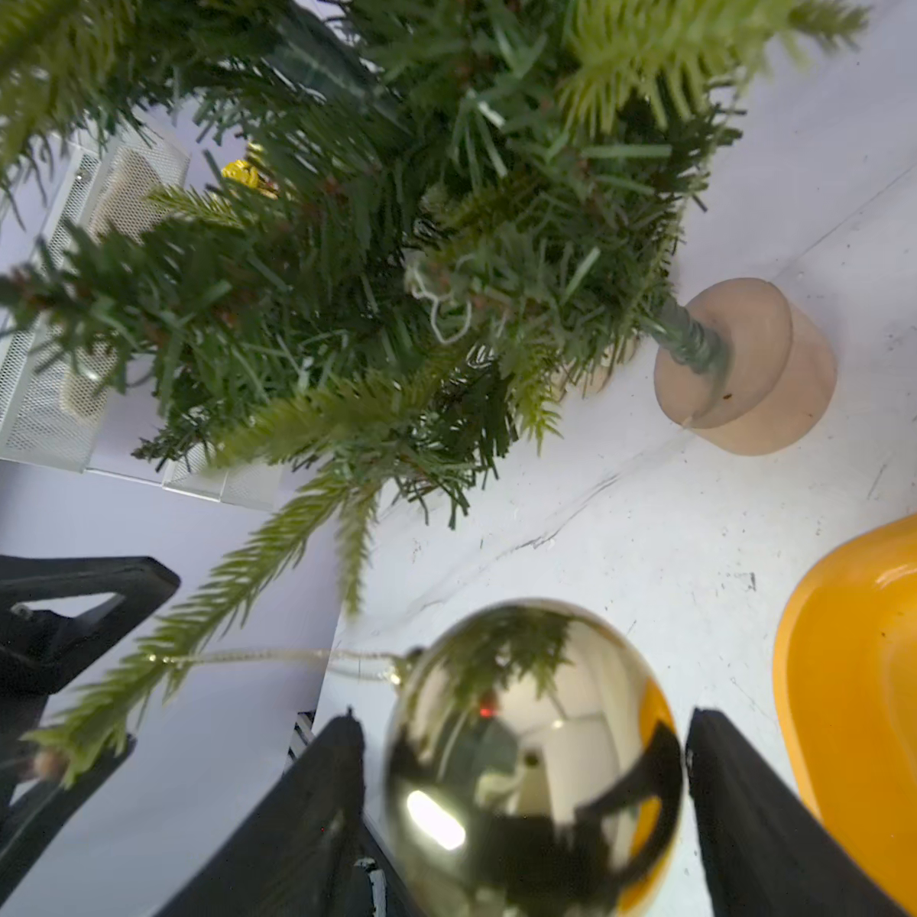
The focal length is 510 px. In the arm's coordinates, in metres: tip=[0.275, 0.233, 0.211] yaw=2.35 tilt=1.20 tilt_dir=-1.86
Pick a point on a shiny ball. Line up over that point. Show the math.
Shiny ball: pixel (533, 763)
Going straight down, the gripper lands at: (523, 743)
Error right in the image: about 0.018 m
Error up in the image: about -0.003 m
Image right, in the arm's axes = (cos(yaw), sin(yaw)) = (cos(2.35), sin(2.35)) = (-0.703, 0.711)
Image up, in the arm's axes = (-sin(yaw), cos(yaw)) = (-0.711, -0.703)
Move = error right * image right + error up * image up = 0.018 * (-0.703, 0.711) + (-0.003) * (-0.711, -0.703) = (-0.011, 0.015) m
Goal = tip + move = (0.275, 0.233) + (-0.011, 0.015) = (0.264, 0.248) m
Distance to move = sqrt((-0.011)^2 + 0.015^2) = 0.019 m
Lined up to begin with (within 0.02 m)? 0.019 < 0.02, so yes
